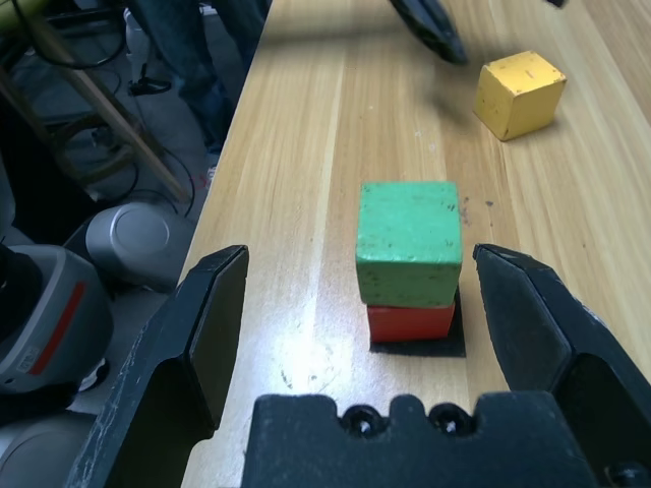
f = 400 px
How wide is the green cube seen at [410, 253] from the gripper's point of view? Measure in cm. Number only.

3.8

